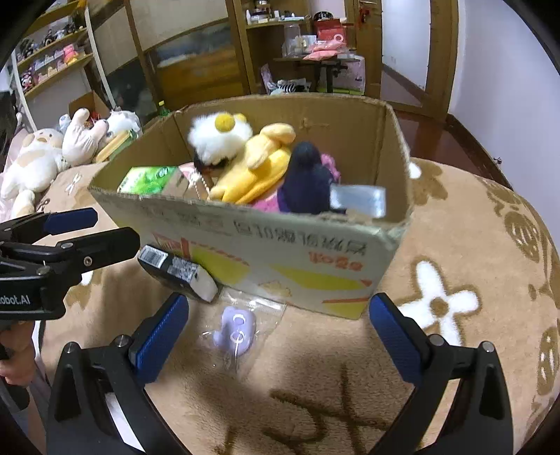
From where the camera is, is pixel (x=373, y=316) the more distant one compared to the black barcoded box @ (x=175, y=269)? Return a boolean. False
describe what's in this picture A gripper with blue-tipped jaws faces an open cardboard box of plush toys on a brown floral cloth, with a small black box and a clear packet in front, a second gripper at the left and shelves behind.
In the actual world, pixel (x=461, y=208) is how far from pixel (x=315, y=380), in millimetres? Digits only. 244
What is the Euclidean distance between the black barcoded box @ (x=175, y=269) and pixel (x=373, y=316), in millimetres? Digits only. 138
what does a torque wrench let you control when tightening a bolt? The tightening torque applied
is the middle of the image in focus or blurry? Sharp, in focus
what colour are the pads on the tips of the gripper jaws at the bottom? Blue
